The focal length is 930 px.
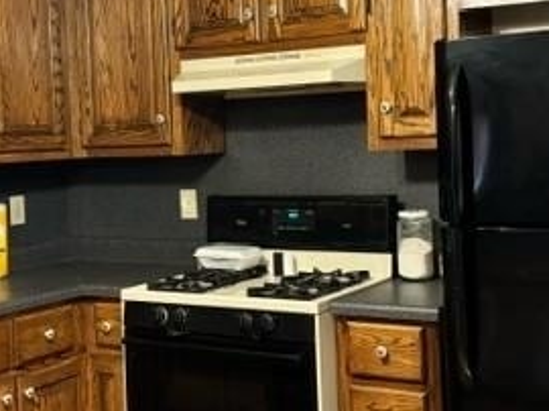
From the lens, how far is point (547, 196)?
225cm

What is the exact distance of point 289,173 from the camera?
11.2ft

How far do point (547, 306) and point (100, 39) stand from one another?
1.93m

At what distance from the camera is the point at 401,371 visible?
8.64 ft

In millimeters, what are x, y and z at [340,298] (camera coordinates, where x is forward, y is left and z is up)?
(2771, -191, -269)

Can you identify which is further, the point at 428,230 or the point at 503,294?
the point at 428,230

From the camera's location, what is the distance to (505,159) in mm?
2293

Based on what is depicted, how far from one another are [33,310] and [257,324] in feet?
2.46

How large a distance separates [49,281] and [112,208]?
626 mm

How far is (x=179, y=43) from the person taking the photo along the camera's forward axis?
128 inches

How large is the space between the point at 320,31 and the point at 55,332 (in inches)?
51.4

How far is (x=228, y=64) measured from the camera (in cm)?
315

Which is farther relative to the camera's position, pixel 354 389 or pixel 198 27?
pixel 198 27

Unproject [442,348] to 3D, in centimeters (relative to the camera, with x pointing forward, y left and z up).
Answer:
(256, -45, -38)

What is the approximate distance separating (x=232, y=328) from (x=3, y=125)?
1130 millimetres

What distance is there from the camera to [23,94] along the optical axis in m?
3.30

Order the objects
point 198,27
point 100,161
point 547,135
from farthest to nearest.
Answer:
point 100,161, point 198,27, point 547,135

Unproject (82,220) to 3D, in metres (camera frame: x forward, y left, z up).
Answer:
(3.90, 0.81, -0.06)

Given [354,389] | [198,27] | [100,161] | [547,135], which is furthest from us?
[100,161]

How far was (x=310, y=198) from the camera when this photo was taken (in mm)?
3314

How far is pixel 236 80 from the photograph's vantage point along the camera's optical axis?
10.1ft

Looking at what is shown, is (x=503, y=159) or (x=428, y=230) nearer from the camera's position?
(x=503, y=159)

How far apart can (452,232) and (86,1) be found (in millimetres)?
1774
